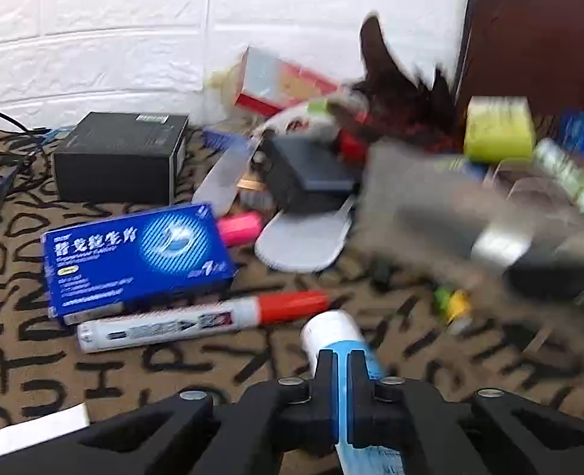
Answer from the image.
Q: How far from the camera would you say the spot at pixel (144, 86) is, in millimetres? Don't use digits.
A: Five hundred thirty-six millimetres
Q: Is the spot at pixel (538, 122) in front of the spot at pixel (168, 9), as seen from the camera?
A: No
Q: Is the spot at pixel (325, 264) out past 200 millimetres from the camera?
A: Yes
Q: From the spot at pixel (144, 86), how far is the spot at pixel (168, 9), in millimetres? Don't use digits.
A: One hundred two millimetres
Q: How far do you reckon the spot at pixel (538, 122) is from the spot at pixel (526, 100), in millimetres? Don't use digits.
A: Forty-one millimetres
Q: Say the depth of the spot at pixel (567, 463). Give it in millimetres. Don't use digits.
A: Fifty-six millimetres
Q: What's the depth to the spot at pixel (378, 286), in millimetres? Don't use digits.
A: Two hundred seventy-three millimetres
